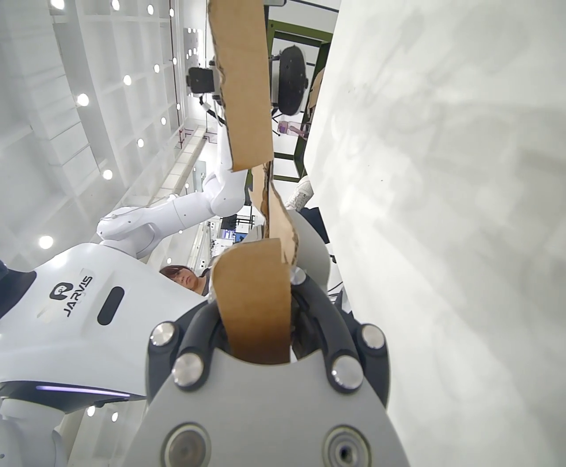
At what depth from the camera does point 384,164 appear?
0.27 m

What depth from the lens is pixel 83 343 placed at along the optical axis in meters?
0.30

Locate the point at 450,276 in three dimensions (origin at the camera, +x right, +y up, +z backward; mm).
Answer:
(151, -46, -170)

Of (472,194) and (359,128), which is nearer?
(472,194)

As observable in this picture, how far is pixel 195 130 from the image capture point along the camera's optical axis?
22.454 feet

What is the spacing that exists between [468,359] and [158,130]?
7.44 meters

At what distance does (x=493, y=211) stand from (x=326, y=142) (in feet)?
1.26

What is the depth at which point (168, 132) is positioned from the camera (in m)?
6.47

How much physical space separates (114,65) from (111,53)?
216 millimetres

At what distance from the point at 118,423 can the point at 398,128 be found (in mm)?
5535

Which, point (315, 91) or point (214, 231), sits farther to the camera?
point (214, 231)

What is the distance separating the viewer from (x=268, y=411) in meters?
0.05

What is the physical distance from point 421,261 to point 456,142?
114 mm

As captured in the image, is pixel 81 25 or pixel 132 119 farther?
pixel 132 119

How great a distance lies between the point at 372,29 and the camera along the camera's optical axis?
11.90 inches

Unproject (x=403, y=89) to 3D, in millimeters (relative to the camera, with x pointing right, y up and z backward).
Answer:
(154, 159, -238)

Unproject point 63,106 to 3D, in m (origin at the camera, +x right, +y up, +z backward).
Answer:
(-3.826, 2.108, -3.487)

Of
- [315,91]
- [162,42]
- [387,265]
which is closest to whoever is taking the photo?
[387,265]

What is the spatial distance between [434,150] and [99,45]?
20.076ft

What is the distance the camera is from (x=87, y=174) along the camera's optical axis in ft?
13.39

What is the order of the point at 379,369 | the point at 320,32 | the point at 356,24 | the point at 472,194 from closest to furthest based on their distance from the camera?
the point at 379,369 → the point at 472,194 → the point at 356,24 → the point at 320,32

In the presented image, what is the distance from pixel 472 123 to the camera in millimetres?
156

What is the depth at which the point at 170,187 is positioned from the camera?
6.01 metres
